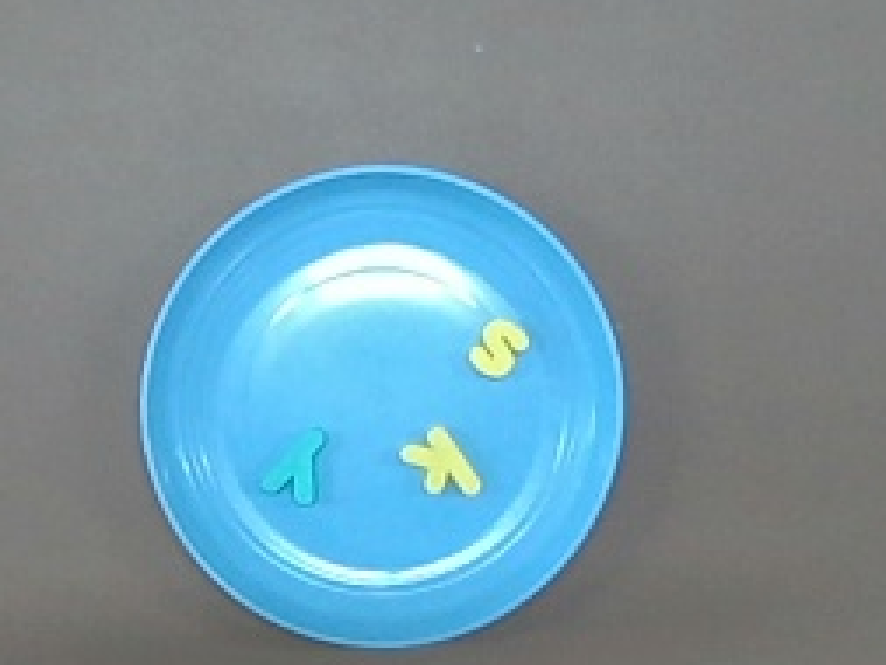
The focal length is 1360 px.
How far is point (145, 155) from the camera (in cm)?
56.7
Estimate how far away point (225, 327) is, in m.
0.564
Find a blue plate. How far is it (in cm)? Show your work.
Position in the image: (383, 411)
Edge pixels: (141, 406), (621, 406)
Apparent size = 621 - 141 = 480 px
Real size ≈ 19.6 cm
Distance from the camera = focal length · real size / apparent size = 1360 · 19.6 / 480 = 55.5 cm
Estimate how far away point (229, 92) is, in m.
0.563
